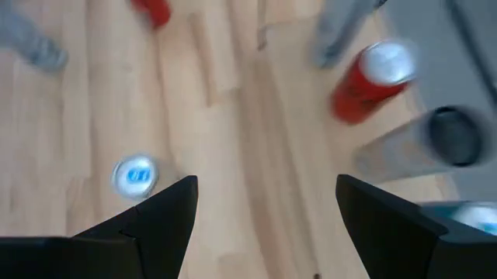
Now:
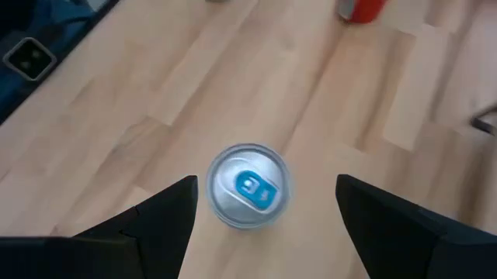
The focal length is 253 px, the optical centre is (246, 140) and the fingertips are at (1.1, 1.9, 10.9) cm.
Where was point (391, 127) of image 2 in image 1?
[220, 77]
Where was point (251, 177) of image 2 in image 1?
[135, 170]
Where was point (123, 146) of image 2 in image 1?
[71, 207]
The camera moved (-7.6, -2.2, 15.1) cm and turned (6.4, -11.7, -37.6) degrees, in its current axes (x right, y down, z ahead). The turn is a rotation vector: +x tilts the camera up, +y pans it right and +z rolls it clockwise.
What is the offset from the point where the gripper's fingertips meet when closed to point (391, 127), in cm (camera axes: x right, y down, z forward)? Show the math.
Match in image 1: (220, 77)
Lens distortion: small
With the camera's turn undone = (220, 77) rotated by (-6.4, 11.7, 37.6) degrees = (303, 117)
Shift in x = 303 - 391 = -88 px
Pixels from centre = 303 - 246 = 57 px
Depth = (focal length * move right - pixels from centre * move ahead) / shift = (253 * (-7.6) - 57 * 15.1) / (-88) = (-1922.8 - 860.7) / (-88) = -2783.5 / (-88) = 31.6 cm
Right of the camera: about 18.3 cm
Down from the camera: about -1.7 cm
Offset = (right, down, depth) - fingertips = (18.3, -1.7, 31.6) - (1.1, 1.9, 10.9) = (17.2, -3.6, 20.7) cm
Between the fingers? no
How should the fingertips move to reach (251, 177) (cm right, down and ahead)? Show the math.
Match in image 1: (135, 170)
Lens distortion: small
With the camera's turn undone = (135, 170) rotated by (-6.4, 11.7, 37.6) degrees = (185, 140)
Shift in x = 185 - 251 = -66 px
Pixels from centre = 185 - 246 = -61 px
Depth = (focal length * move right - pixels from centre * move ahead) / shift = (253 * (-7.6) - (-61) * 15.1) / (-66) = (-1922.8 - (-921.1)) / (-66) = -1001.7 / (-66) = 15.2 cm
Right of the camera = (x - centre x) * depth / focal length = (251 - 246) * 15.2 / 253 = 0.3 cm
Down from the camera = (y - centre y) * depth / focal length = (177 - 140) * 15.2 / 253 = 2.2 cm
Offset = (right, down, depth) - fingertips = (0.3, 2.2, 15.2) - (1.1, 1.9, 10.9) = (-0.8, 0.3, 4.3) cm
Between the fingers? no
